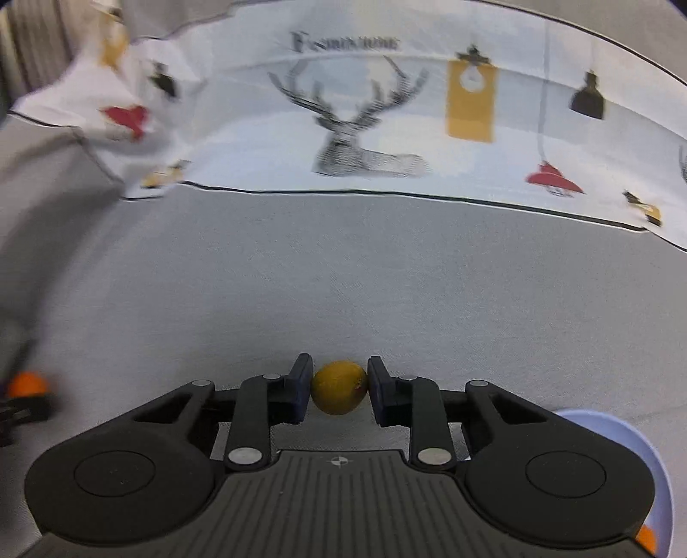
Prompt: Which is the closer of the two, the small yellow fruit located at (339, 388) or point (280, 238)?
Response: Closer: the small yellow fruit located at (339, 388)

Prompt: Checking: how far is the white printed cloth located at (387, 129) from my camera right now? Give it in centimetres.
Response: About 36.1 cm from the camera.

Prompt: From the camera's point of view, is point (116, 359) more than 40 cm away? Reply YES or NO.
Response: NO

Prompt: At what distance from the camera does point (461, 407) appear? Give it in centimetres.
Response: The depth is 8.7 cm.

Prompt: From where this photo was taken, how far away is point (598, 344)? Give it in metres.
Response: I'd estimate 0.185 m.

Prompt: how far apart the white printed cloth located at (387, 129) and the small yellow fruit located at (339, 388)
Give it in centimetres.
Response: It comes to 33.7 cm.

